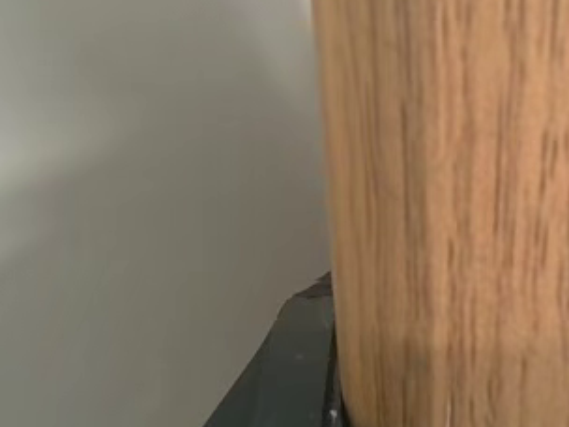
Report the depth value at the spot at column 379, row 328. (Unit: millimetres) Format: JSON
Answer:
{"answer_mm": 57}
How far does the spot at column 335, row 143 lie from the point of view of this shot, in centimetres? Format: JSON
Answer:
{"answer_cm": 5.7}
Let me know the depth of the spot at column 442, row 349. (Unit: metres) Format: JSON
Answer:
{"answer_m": 0.054}
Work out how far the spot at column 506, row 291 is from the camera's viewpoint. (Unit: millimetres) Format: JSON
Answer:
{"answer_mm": 52}
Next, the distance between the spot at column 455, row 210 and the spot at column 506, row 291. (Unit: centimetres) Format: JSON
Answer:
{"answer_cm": 0.7}
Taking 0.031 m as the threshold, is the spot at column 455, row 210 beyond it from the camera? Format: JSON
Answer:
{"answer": true}
